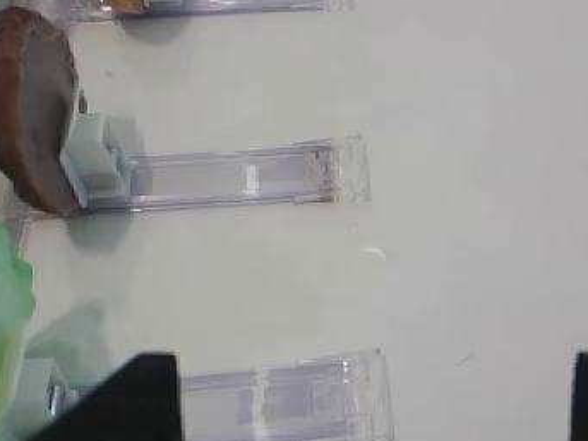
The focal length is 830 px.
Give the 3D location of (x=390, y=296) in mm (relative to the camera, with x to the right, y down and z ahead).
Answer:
(43, 34, 376)

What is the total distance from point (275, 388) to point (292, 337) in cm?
2.5

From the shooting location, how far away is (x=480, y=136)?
16.94 inches

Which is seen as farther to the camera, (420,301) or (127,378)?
(420,301)

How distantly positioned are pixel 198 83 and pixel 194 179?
7.1 cm

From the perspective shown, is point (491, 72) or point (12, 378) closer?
point (12, 378)

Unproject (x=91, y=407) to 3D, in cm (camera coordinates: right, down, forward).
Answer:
(-2.4, 2.2, 10.2)

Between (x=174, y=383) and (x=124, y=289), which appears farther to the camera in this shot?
(x=124, y=289)

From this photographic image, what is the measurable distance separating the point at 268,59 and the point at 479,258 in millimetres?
177

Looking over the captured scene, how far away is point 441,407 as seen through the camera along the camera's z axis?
1.118 feet

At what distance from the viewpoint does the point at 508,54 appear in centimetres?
46.6

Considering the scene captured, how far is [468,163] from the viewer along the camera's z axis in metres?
0.420

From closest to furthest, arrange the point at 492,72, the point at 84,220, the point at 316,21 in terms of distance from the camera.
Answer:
the point at 84,220 → the point at 492,72 → the point at 316,21

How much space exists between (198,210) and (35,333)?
9.3cm

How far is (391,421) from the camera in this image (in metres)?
0.339

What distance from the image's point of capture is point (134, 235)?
1.346ft

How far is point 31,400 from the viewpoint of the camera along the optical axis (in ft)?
1.026

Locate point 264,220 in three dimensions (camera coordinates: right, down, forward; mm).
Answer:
(-14, 0, 409)

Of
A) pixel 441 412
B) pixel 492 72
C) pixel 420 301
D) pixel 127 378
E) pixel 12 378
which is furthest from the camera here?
pixel 492 72

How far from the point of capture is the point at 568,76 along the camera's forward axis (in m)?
0.452

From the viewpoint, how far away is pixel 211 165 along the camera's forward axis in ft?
1.422

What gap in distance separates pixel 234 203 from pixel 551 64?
19.5 cm

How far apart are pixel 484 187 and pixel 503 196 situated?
1.0cm
